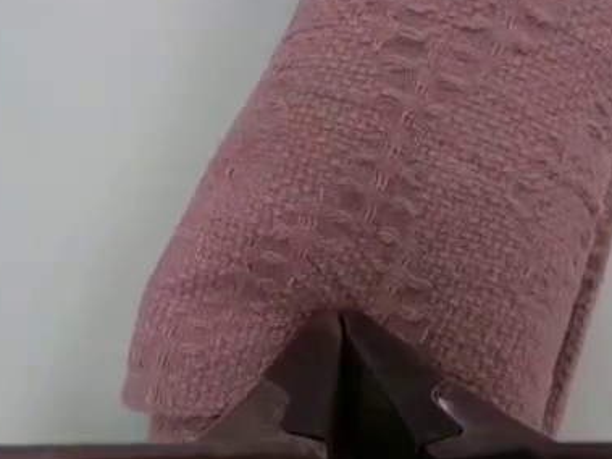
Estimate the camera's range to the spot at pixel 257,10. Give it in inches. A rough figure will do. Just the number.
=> 6
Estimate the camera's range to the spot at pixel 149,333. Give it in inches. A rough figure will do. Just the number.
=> 4
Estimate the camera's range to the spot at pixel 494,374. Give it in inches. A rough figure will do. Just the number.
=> 4
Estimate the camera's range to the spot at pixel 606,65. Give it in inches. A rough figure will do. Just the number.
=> 5
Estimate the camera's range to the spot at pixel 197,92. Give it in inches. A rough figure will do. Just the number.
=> 5
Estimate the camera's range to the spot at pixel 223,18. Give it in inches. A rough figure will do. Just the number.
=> 6
